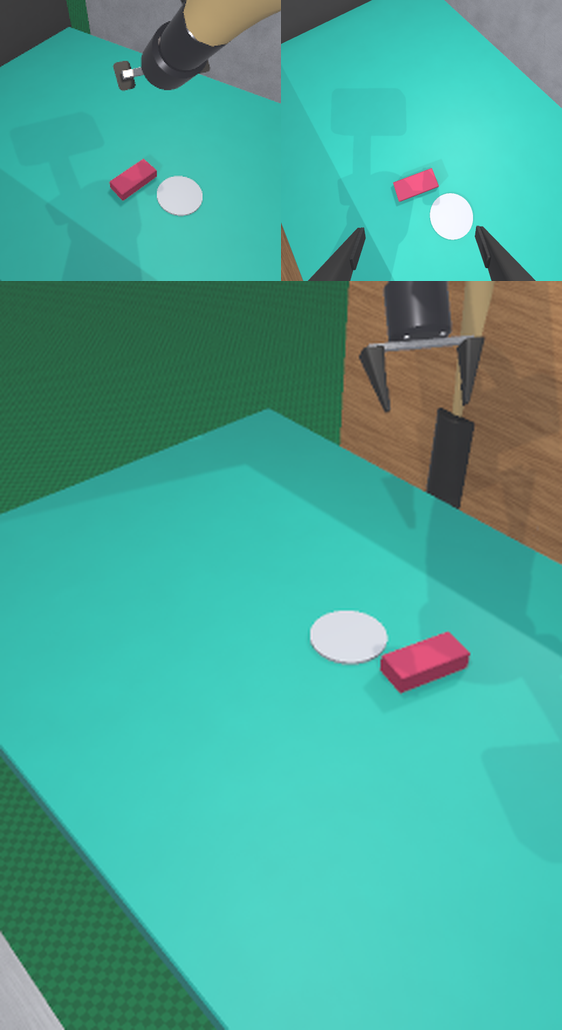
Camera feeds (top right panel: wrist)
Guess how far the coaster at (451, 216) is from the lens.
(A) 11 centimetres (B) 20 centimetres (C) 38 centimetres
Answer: C
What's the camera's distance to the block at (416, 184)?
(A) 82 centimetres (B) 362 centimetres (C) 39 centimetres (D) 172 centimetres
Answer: C
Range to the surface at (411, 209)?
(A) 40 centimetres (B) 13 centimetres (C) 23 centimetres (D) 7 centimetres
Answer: A
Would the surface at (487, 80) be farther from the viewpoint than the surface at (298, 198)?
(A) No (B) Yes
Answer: B
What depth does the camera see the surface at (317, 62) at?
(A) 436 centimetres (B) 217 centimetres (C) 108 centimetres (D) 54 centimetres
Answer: D
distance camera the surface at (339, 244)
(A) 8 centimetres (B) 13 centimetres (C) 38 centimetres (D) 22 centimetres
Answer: C
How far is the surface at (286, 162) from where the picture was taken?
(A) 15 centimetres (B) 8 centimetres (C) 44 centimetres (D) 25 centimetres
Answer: C
